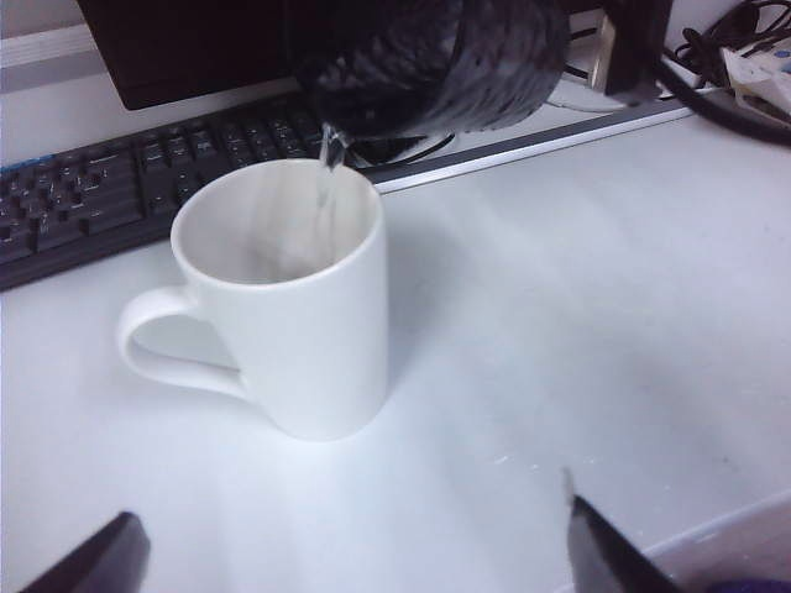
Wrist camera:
the white cup, width
Tell me briefly.

My estimate is 9.8 cm.

